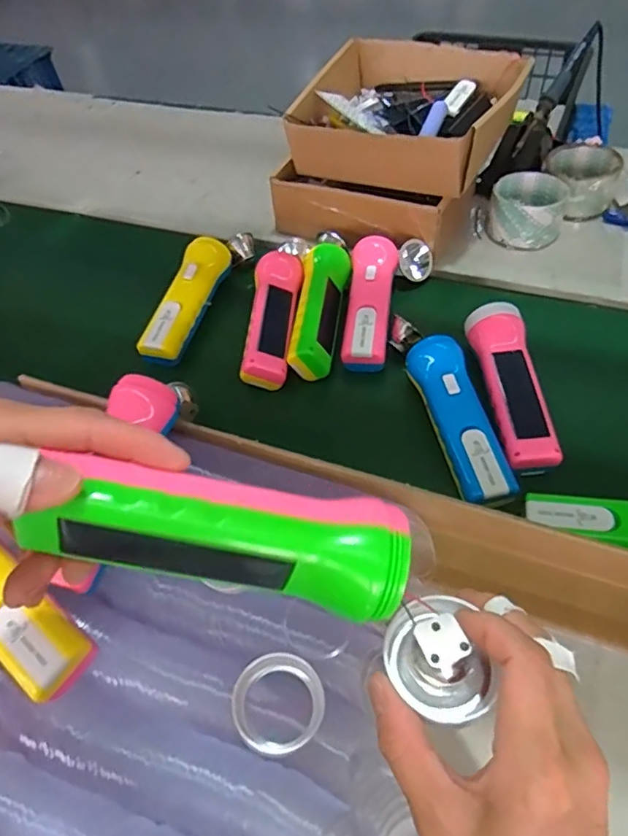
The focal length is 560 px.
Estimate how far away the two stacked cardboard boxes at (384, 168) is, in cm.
65.9
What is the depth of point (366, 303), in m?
0.552
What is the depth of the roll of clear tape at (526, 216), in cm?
64.4
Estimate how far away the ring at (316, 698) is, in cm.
33.8
